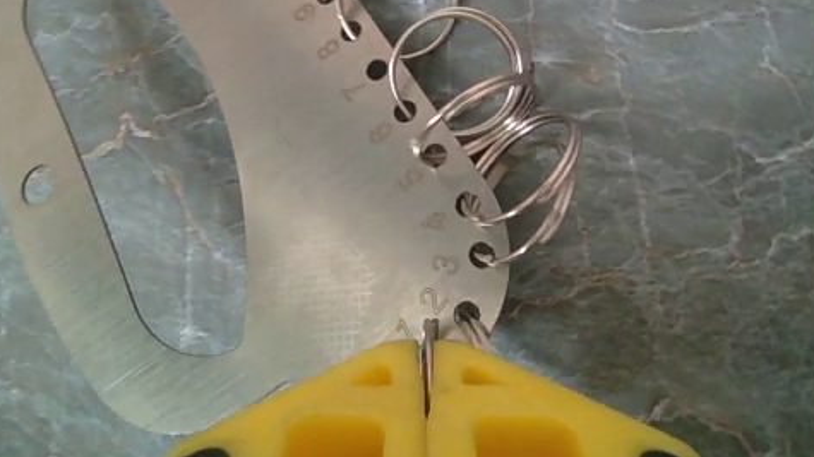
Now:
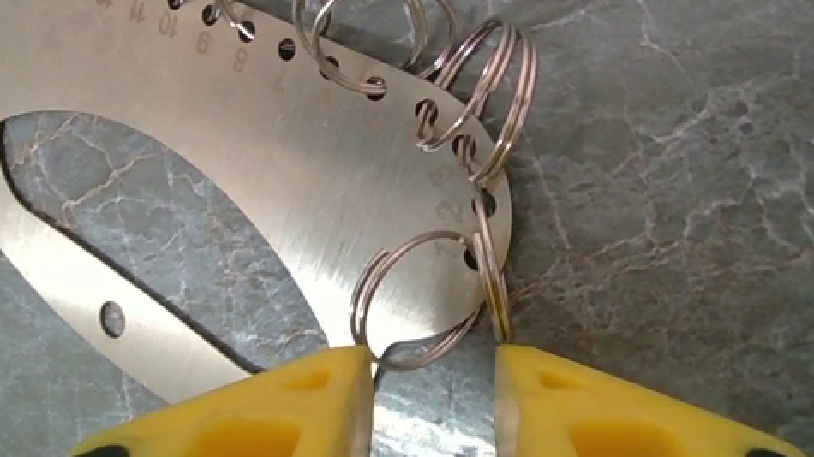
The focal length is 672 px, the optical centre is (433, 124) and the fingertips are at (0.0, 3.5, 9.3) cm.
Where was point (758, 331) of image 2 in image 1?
out of view
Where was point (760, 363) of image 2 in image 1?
out of view
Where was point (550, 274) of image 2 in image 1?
[626, 268]
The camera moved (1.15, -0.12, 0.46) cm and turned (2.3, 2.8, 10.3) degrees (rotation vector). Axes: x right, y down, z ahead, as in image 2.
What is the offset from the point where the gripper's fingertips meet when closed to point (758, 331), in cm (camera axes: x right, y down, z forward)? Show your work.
Match in image 1: out of view, so can't triangulate
Depth ≈ 9.0 cm
Right of the camera = (x - centre x) × depth / focal length = (758 - 433) × 9.0 / 672 = 4.4 cm
Down from the camera = (y - centre y) × depth / focal length = (331 - 124) × 9.0 / 672 = 2.8 cm
From the fingertips = (right, down, depth) - fingertips = (4.4, 2.8, 9.0) - (0.0, 3.5, 9.3) = (4.4, -0.7, -0.3) cm
Between the fingers? maybe
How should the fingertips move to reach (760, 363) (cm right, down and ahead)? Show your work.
Match in image 1: out of view, so can't triangulate
Depth ≈ 9.0 cm
Right of the camera = (x - centre x) × depth / focal length = (760 - 433) × 9.0 / 672 = 4.4 cm
Down from the camera = (y - centre y) × depth / focal length = (363 - 124) × 9.0 / 672 = 3.2 cm
From the fingertips = (right, down, depth) - fingertips = (4.4, 3.2, 9.0) - (0.0, 3.5, 9.3) = (4.4, -0.3, -0.3) cm
Between the fingers? maybe
